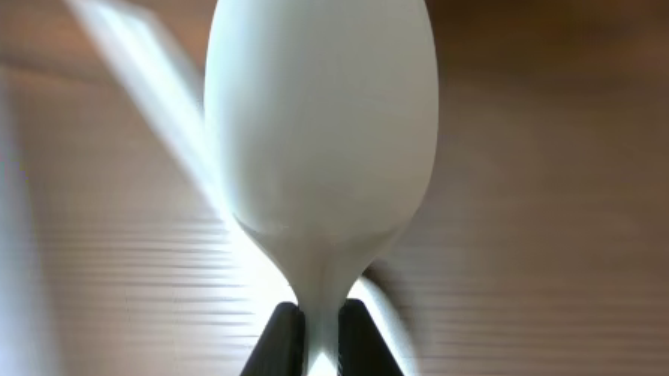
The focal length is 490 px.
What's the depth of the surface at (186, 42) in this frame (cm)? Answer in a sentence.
The distance from the camera to the surface at (186, 42) comes out to 17.1 centimetres.

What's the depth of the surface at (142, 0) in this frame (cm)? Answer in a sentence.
The distance from the camera to the surface at (142, 0) comes out to 16.9 centimetres.

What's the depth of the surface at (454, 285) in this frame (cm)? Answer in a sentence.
The distance from the camera to the surface at (454, 285) comes out to 18.4 centimetres.

